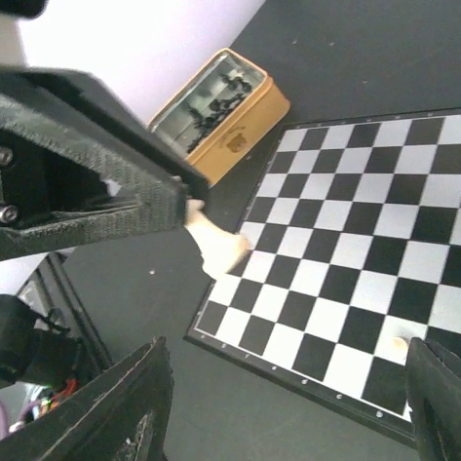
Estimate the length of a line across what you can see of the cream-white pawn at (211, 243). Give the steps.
Real size ≈ 2.3 cm
Edges: (185, 222), (236, 264)
Apparent size = √((236 − 185)² + (264 − 222)²) = 66 px
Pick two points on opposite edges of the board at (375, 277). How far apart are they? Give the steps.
Real size ≈ 27.6 cm
Edges: (318, 401), (455, 109)
Apparent size = √((455 − 318)² + (401 − 109)²) = 323 px
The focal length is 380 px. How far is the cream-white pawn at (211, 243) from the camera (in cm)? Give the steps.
Distance = focal length × real size ÷ apparent size = 380 × 2.3 ÷ 66 = 13.2 cm
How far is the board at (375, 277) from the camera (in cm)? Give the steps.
Distance = focal length × real size ÷ apparent size = 380 × 27.6 ÷ 323 = 32.5 cm
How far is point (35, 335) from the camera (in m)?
0.44
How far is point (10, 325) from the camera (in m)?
0.41
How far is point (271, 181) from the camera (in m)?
0.44
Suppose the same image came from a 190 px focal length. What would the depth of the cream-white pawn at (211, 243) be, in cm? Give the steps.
Distance = focal length × real size ÷ apparent size = 190 × 2.3 ÷ 66 = 6.6 cm
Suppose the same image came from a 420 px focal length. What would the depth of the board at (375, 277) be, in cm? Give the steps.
Distance = focal length × real size ÷ apparent size = 420 × 27.6 ÷ 323 = 35.9 cm
